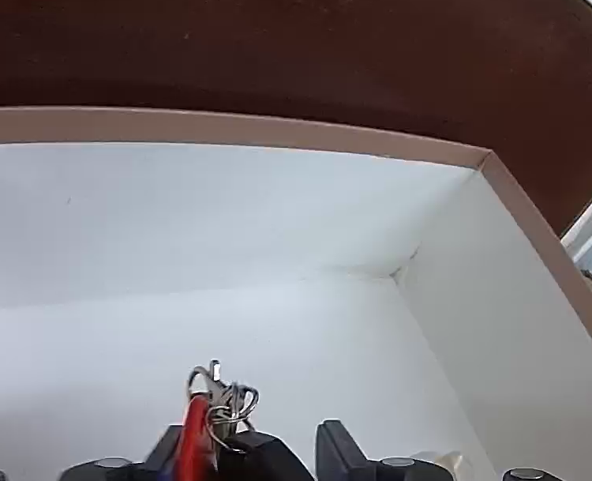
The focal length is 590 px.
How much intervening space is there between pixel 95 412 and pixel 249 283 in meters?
0.121

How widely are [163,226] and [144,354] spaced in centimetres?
6.6

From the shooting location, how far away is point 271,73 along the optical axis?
24.0cm

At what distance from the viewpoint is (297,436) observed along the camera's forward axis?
0.957 ft

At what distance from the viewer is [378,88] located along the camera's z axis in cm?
27.4

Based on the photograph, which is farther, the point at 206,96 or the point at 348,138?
the point at 348,138

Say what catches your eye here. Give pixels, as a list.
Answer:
- red tag [196, 472]

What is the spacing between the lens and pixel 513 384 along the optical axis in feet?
1.063

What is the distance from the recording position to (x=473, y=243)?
1.136 ft

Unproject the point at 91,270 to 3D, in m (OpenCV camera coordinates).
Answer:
(-0.096, 0.013, 0.266)

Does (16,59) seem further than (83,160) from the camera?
No

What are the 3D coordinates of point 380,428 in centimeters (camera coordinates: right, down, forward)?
(4.9, 10.5, 31.9)

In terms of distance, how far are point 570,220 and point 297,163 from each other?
345mm

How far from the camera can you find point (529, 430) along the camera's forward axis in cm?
31.2

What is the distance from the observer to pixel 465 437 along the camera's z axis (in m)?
0.342

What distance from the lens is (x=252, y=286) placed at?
13.33 inches

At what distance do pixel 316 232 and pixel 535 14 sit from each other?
17.2 centimetres

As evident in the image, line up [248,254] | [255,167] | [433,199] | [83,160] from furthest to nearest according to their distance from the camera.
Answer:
[433,199]
[248,254]
[255,167]
[83,160]
